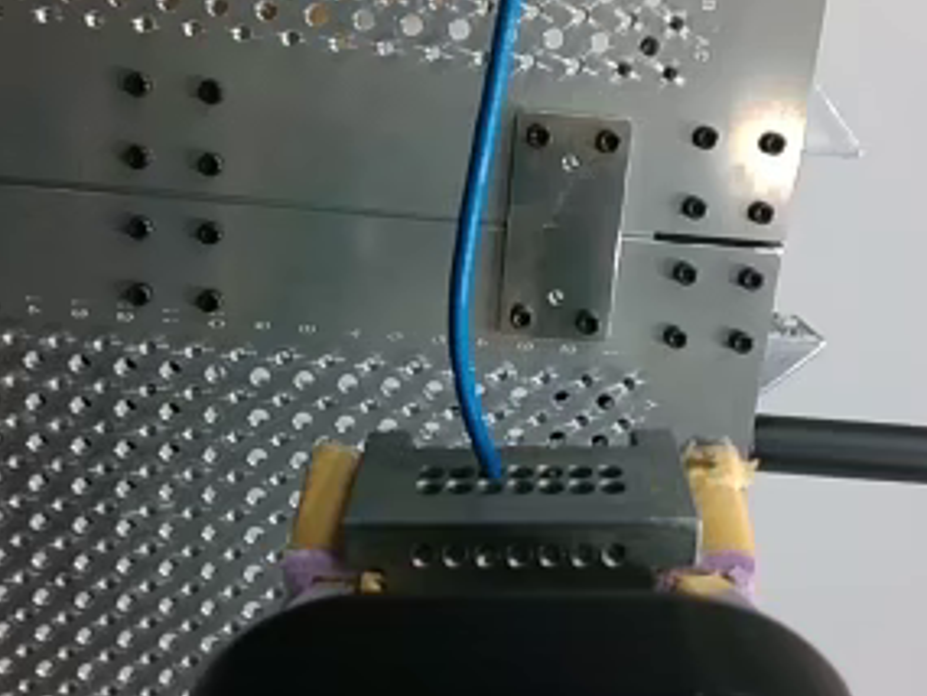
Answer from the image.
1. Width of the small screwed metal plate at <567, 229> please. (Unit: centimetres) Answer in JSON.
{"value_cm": 4.9}
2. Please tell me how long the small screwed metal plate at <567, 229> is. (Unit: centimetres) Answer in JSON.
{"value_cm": 9.7}
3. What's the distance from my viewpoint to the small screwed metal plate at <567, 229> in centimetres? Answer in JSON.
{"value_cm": 42.9}
